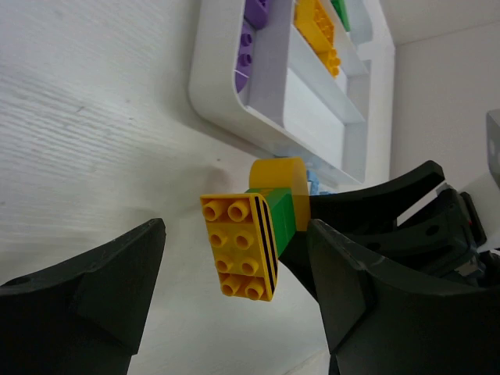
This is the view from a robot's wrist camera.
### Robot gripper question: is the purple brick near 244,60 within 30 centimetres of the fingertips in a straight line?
Yes.

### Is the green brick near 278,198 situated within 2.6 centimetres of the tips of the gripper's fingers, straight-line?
No.

